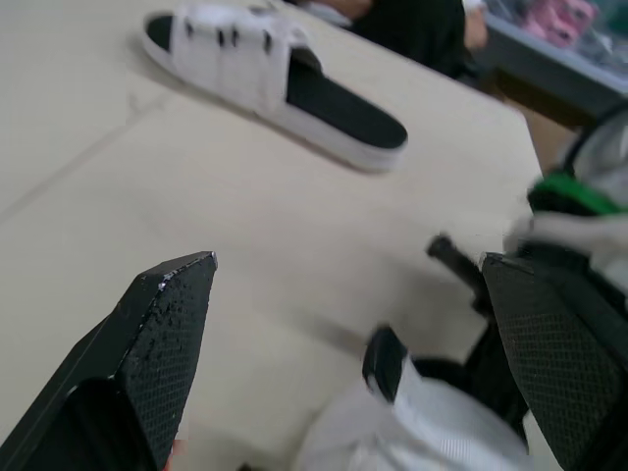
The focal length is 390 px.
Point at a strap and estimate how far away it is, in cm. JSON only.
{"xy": [232, 51], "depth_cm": 29.7}
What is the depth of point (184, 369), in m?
0.080
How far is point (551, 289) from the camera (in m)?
0.072
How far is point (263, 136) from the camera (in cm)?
32.2
